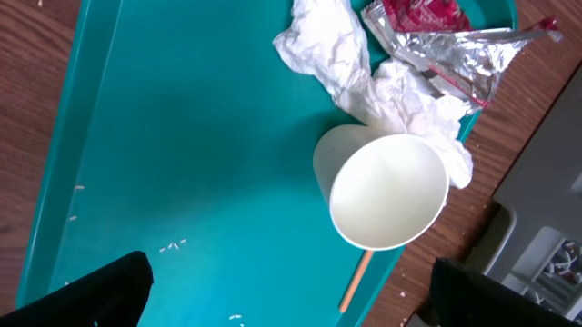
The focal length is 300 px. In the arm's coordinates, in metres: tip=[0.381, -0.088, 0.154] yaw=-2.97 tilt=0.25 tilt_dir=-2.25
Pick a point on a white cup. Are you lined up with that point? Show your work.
White cup: at (380, 173)
Where the gripper would land: (255, 151)
Error right in the image: about 0.094 m
Error up in the image: about -0.012 m
Image right, in the arm's axes = (cos(yaw), sin(yaw)) = (cos(-2.97), sin(-2.97)) = (-0.985, -0.171)
Image up, in the arm's axes = (-sin(yaw), cos(yaw)) = (0.171, -0.985)
Move = error right * image right + error up * image up = 0.094 * (-0.985, -0.171) + (-0.012) * (0.171, -0.985) = (-0.095, -0.004) m
Target = tip + move = (0.381, -0.088) + (-0.095, -0.004) = (0.286, -0.092) m
Length of the move = sqrt((-0.095)^2 + (-0.004)^2) = 0.095 m
Lined up (within 0.02 m)? 0.095 >= 0.02, so no
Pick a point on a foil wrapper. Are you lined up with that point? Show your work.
Foil wrapper: at (461, 59)
Where the gripper would land: (255, 151)
Error right in the image: about 0.144 m
Error up in the image: about 0.072 m
Image right, in the arm's axes = (cos(yaw), sin(yaw)) = (cos(-2.97), sin(-2.97)) = (-0.985, -0.171)
Image up, in the arm's axes = (-sin(yaw), cos(yaw)) = (0.171, -0.985)
Move = error right * image right + error up * image up = 0.144 * (-0.985, -0.171) + 0.072 * (0.171, -0.985) = (-0.130, -0.096) m
Target = tip + move = (0.381, -0.088) + (-0.130, -0.096) = (0.251, -0.184) m
Length of the move = sqrt((-0.130)^2 + (-0.096)^2) = 0.162 m
Lined up (within 0.02 m)? 0.162 >= 0.02, so no
